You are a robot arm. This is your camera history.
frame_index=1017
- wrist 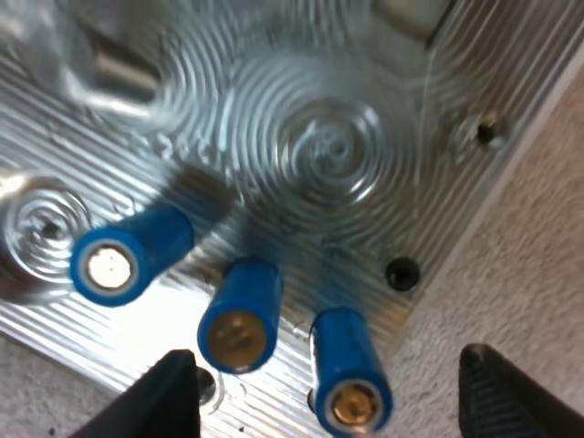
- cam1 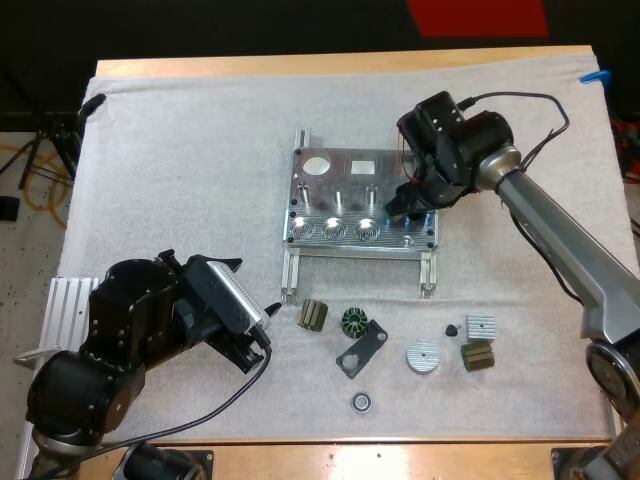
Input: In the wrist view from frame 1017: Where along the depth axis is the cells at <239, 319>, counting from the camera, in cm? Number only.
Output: 12.5
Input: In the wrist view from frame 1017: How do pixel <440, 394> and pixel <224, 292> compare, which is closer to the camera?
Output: pixel <224, 292>
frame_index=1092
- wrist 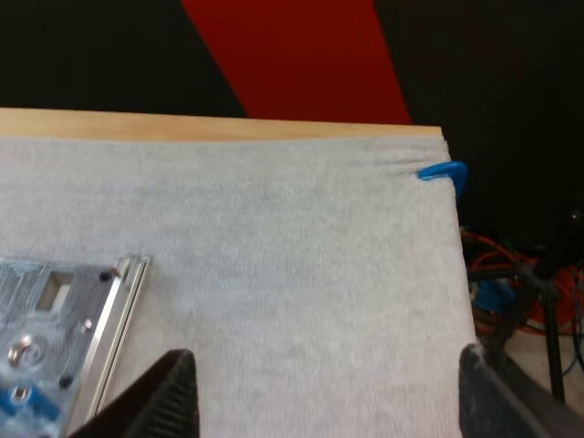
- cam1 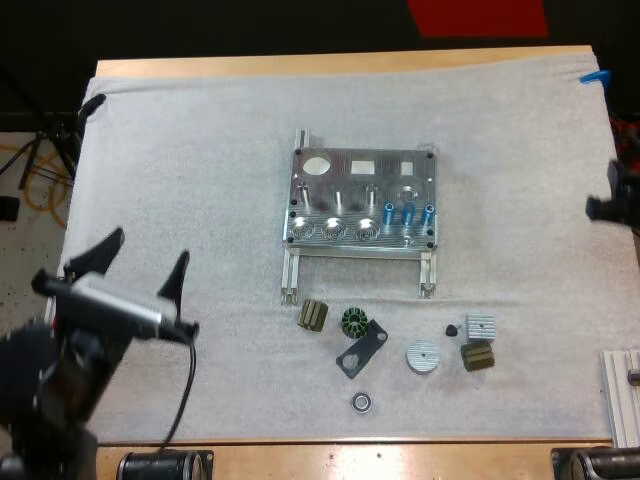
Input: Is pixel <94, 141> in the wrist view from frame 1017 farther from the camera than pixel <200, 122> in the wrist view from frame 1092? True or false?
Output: False
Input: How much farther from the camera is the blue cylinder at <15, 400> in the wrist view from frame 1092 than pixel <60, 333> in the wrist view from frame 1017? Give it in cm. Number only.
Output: 24.2
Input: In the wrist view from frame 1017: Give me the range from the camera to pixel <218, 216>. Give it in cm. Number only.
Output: 16.2
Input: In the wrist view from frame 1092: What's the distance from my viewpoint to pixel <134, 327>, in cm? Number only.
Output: 50.7
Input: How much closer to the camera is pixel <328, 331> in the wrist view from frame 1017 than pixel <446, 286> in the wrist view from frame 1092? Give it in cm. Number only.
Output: 39.1
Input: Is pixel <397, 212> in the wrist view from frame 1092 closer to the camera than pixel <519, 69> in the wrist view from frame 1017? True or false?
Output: False
